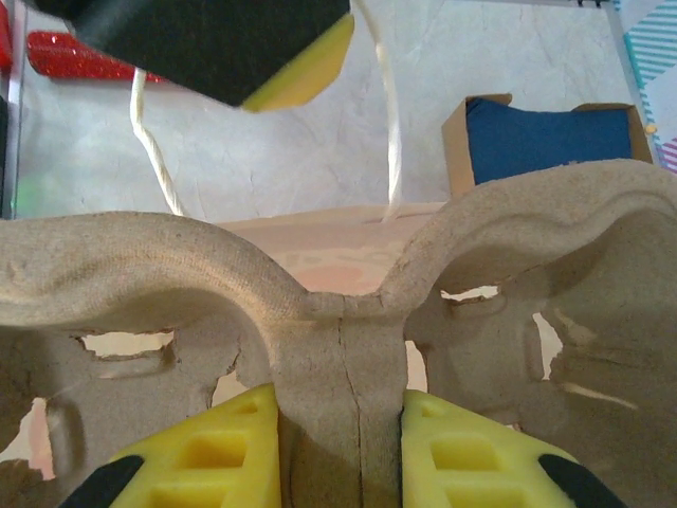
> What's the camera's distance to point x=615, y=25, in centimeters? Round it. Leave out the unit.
58
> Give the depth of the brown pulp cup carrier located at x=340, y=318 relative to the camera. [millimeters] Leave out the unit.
77
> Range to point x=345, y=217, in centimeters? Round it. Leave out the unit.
43
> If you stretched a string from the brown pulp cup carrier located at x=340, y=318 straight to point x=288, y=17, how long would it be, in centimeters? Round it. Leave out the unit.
7
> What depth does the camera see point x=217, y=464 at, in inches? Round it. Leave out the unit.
3
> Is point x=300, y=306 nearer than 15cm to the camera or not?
yes
